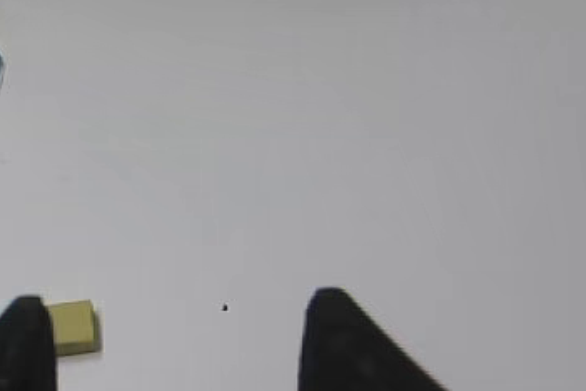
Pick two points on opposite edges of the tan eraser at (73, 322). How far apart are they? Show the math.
Actual size ≈ 2.2 cm
Edges: (71, 303), (78, 353)
Size in the image = √((78 − 71)² + (353 − 303)²) = 50 px
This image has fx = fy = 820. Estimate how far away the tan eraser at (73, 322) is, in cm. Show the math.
Depth = focal length × actual size / size in the image = 820 × 2.2 / 50 = 36.1 cm
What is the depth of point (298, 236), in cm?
39.9
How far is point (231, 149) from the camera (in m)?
0.433
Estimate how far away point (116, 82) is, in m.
0.464
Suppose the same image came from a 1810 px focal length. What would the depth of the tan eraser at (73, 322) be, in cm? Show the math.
Depth = focal length × actual size / size in the image = 1810 × 2.2 / 50 = 79.6 cm
